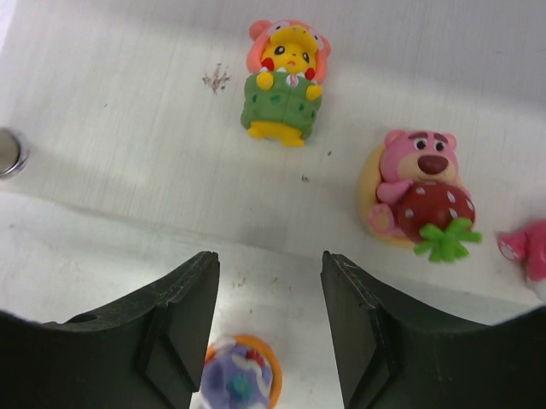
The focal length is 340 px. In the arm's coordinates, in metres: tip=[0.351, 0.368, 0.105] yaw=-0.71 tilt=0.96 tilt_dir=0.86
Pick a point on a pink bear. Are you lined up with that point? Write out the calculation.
Pink bear: at (415, 155)
Where the gripper would land, going straight down: (264, 243)
Error right in the image: about 0.071 m
Error up in the image: about 0.042 m
Image right, in the arm's axes = (cos(yaw), sin(yaw)) = (cos(-0.71), sin(-0.71)) = (0.758, -0.652)
Image up, in the arm's axes = (-sin(yaw), cos(yaw)) = (0.652, 0.758)
Move = error right * image right + error up * image up = 0.071 * (0.758, -0.652) + 0.042 * (0.652, 0.758) = (0.081, -0.014) m
New position = tip + move = (0.351, 0.368) + (0.081, -0.014) = (0.432, 0.354) m
Length of the move = sqrt(0.081^2 + (-0.014)^2) = 0.082 m
Lined up (within 0.02 m)? 0.082 >= 0.02, so no
